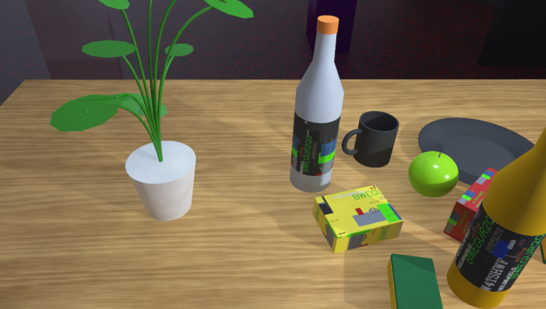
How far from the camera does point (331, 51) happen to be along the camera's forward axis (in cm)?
58.1

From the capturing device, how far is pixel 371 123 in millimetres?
800

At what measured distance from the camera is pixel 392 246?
627 millimetres

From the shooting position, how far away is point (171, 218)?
651 mm

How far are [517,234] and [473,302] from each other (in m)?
0.141

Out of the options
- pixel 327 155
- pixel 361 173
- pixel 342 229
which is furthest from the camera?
pixel 361 173

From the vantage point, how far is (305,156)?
2.205ft

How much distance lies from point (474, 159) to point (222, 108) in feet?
1.827

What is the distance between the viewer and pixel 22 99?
94.3 centimetres

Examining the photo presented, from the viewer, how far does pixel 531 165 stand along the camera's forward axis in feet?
1.412

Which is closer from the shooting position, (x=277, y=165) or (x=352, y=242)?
(x=352, y=242)

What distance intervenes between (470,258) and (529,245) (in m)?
0.073

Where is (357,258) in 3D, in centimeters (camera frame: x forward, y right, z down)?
(60.6, 12.9, 15.8)

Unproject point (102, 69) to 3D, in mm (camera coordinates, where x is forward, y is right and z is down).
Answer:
(2375, -1021, -507)

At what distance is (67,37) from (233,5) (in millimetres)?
2101

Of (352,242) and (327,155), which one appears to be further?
(327,155)

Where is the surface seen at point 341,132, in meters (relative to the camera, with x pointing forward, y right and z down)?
(0.873, 0.149, -0.048)

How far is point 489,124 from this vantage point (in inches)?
34.86

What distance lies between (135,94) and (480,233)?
1.773 ft

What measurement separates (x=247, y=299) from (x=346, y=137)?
35.3 centimetres

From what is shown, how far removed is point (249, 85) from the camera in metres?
1.031

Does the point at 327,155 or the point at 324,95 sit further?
the point at 327,155

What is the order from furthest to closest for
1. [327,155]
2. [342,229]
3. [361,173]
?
[361,173]
[327,155]
[342,229]
